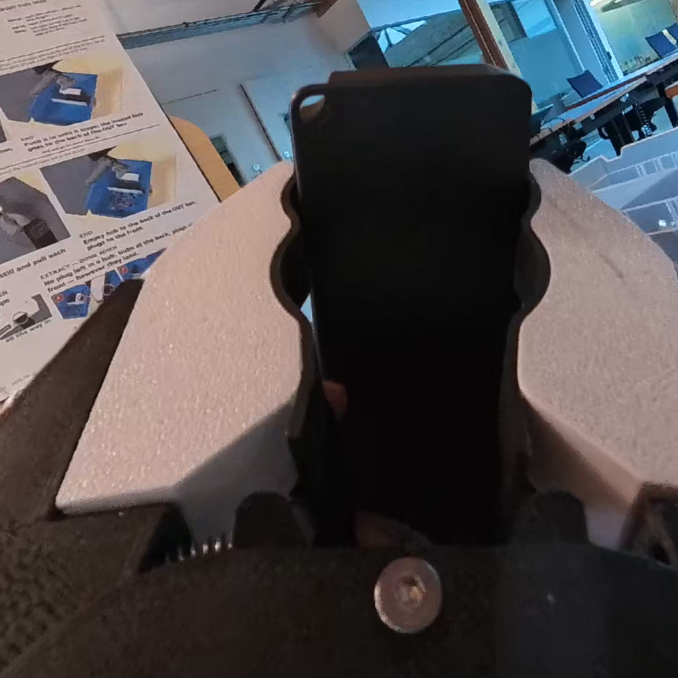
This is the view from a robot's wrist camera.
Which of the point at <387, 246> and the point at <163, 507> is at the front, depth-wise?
the point at <163, 507>
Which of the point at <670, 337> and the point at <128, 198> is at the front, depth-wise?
the point at <670, 337>
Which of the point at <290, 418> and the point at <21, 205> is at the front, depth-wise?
the point at <290, 418>
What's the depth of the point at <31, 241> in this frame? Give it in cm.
55.0 cm
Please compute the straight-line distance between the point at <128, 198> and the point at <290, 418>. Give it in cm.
57.7 cm
